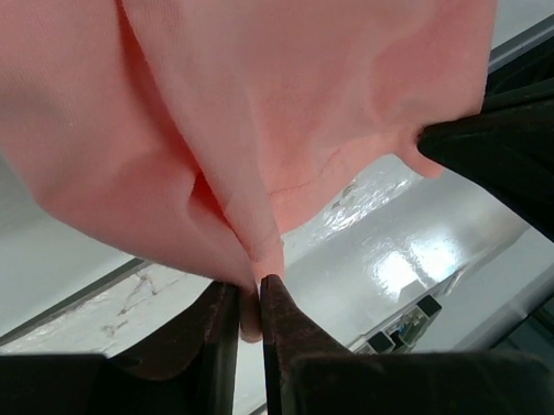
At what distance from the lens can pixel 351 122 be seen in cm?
16.5

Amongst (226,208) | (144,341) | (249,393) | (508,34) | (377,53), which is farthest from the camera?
(249,393)

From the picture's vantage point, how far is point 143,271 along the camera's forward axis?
0.200 meters

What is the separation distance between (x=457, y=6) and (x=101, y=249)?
16.0 cm

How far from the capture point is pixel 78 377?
3.9cm

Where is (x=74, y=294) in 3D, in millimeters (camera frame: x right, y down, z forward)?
(-88, 38, 183)

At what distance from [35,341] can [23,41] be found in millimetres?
145

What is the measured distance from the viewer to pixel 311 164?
171mm

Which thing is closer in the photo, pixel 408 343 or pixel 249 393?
pixel 249 393

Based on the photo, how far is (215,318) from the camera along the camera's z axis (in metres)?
0.103

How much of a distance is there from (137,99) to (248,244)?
5.6 cm

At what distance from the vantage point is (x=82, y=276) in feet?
0.585

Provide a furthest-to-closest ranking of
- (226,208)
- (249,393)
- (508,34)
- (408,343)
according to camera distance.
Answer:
(408,343) → (249,393) → (508,34) → (226,208)

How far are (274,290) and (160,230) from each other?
0.126ft

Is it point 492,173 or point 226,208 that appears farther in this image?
point 492,173

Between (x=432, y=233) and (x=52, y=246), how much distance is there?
408 millimetres

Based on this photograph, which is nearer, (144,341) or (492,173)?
(144,341)

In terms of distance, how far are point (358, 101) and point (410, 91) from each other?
0.065 ft

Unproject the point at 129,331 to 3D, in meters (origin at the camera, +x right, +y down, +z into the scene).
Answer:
(-0.080, 0.067, 0.228)

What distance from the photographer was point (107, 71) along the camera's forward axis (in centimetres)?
10.7

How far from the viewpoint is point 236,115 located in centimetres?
13.1

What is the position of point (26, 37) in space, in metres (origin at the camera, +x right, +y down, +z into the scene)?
(-0.053, -0.036, 0.092)

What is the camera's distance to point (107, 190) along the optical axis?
0.395 feet
